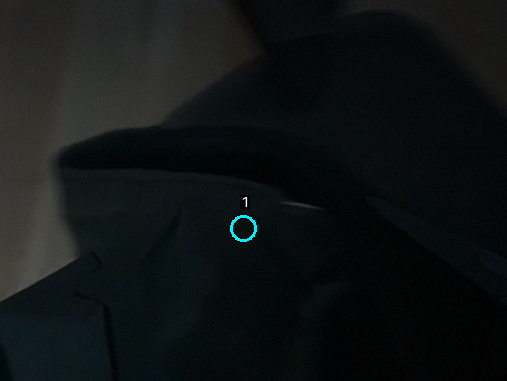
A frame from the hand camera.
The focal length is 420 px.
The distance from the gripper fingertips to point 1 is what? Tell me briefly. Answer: The Euclidean distance from the gripper fingertips to point 1 is 5.8 centimetres.
